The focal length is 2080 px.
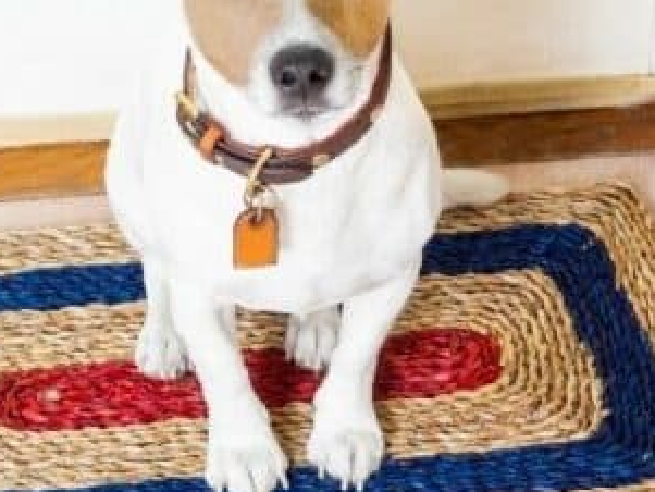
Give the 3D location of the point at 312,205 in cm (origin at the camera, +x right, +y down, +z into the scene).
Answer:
(-1, -4, 184)

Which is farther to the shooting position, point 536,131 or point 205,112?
point 536,131

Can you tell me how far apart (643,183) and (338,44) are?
2.64 ft

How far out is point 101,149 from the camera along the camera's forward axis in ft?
8.06

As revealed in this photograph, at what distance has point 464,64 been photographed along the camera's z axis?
2.48 meters

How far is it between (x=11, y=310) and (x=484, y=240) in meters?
0.53

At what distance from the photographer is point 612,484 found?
201cm

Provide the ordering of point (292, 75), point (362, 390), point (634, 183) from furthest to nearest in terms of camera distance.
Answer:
point (634, 183)
point (362, 390)
point (292, 75)

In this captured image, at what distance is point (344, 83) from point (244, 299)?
286mm

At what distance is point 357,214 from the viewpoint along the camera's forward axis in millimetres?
1863

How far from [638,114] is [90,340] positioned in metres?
0.75

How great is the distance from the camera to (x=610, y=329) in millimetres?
2197

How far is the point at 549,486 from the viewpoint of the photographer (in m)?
2.01

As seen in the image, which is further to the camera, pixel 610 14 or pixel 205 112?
pixel 610 14

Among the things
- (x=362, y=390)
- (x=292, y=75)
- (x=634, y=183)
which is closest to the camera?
(x=292, y=75)

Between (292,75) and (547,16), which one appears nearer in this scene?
(292,75)

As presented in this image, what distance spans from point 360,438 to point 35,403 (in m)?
0.35

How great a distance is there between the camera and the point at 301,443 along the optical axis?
206cm

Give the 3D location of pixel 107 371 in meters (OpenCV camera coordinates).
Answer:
(-0.23, 0.13, 2.15)

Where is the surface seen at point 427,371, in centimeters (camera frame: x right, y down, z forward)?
(10, 13, 215)

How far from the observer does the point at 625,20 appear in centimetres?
246

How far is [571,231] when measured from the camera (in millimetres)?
2326

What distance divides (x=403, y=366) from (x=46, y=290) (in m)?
0.40
